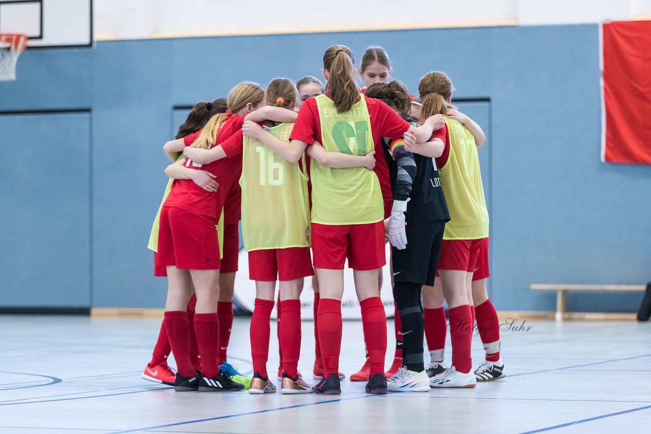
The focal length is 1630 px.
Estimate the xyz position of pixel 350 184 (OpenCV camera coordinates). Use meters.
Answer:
(0.12, -0.15, 7.64)

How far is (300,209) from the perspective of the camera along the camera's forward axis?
7844mm

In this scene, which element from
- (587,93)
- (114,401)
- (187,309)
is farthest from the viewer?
(587,93)

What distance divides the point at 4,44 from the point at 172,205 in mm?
12565

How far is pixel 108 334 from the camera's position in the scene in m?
15.7

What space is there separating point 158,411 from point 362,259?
1478 millimetres

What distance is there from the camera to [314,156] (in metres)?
7.62

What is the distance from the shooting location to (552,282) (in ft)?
64.6

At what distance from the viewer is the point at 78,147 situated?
21.7m

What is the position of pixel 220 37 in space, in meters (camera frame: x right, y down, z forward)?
(-1.35, -2.33, 21.03)

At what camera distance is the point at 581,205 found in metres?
19.5

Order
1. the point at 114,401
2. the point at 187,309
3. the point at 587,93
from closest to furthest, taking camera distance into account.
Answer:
the point at 114,401 < the point at 187,309 < the point at 587,93

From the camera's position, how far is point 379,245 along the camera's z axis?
768 centimetres

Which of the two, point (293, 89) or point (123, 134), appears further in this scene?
point (123, 134)

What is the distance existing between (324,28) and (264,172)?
1310cm

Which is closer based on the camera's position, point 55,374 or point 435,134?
point 435,134

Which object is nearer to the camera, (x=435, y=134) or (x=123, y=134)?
(x=435, y=134)

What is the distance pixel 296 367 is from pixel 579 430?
2.44 m

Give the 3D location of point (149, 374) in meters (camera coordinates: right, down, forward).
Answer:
(-0.92, 0.83, 8.52)

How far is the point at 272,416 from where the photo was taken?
623cm

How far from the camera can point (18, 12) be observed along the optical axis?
2039 centimetres

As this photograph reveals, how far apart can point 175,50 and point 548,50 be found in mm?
4898

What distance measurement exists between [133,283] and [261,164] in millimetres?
13735
